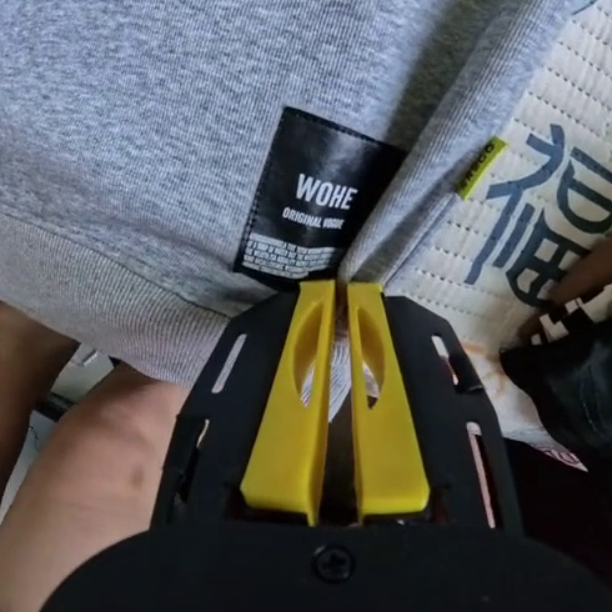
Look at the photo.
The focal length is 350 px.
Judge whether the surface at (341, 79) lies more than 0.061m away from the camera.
yep
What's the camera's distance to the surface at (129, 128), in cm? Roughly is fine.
13cm, roughly.
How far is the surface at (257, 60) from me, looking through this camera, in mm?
The surface at (257, 60) sits about 115mm away.
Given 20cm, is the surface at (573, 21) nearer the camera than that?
yep
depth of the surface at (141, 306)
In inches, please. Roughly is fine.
7in.
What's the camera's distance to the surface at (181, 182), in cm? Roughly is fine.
14cm.
